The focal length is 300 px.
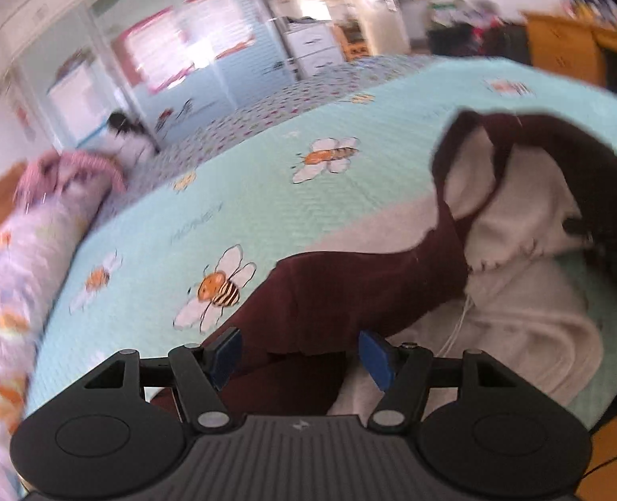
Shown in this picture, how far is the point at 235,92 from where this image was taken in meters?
2.044

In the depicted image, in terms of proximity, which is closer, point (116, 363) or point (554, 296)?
point (116, 363)

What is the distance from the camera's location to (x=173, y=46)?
1662 mm

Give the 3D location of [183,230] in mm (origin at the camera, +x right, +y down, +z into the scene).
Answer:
(-242, -40, 541)

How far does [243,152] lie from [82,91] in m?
1.966

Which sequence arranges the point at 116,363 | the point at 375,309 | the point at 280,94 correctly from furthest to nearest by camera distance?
the point at 280,94 → the point at 375,309 → the point at 116,363

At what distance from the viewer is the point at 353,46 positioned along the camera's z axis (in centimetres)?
382.0

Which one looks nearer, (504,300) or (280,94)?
(504,300)

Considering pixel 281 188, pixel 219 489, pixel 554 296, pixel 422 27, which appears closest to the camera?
pixel 219 489

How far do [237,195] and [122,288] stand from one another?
0.284 m

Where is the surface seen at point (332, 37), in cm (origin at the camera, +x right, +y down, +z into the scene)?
(21.0, -176.4, 200.3)

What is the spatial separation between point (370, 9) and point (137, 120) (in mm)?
2416

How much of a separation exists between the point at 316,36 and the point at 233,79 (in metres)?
0.770

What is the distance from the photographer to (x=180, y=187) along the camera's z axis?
2.462 ft

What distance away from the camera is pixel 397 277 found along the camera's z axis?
155mm

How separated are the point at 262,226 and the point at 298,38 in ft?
7.305

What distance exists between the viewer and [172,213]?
0.630m

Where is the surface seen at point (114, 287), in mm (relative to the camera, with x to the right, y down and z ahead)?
(-378, 69, 488)

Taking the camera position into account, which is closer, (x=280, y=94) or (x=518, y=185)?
(x=518, y=185)

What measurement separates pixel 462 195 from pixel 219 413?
19.7cm

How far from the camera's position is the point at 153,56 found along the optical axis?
164.1cm

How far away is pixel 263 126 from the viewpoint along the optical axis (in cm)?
91.9

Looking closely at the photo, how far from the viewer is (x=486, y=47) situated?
3.853 feet
